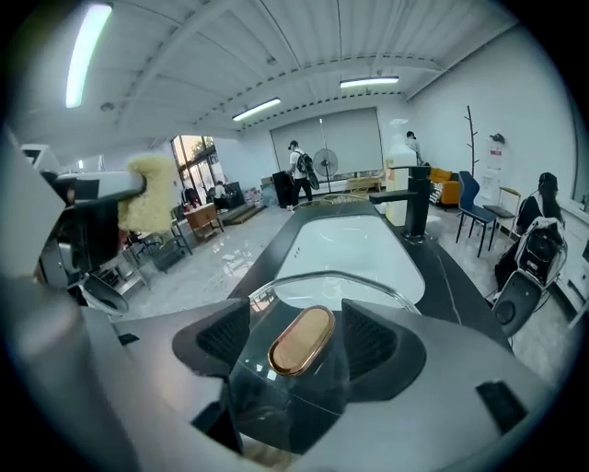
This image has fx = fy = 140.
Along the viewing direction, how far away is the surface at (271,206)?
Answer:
It's about 450.7 centimeters away.
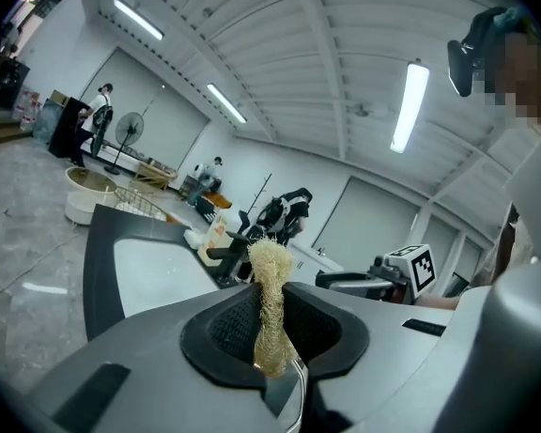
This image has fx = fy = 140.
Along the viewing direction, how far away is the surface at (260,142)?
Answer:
It's about 400.4 centimeters away.
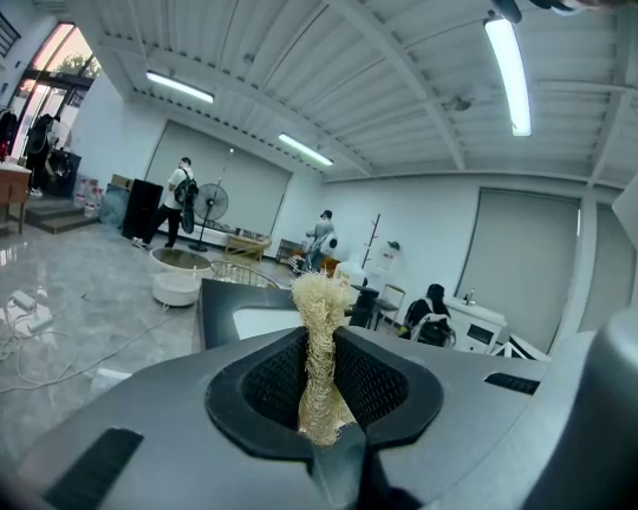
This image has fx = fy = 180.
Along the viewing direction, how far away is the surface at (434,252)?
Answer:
It's about 264.9 centimeters away.
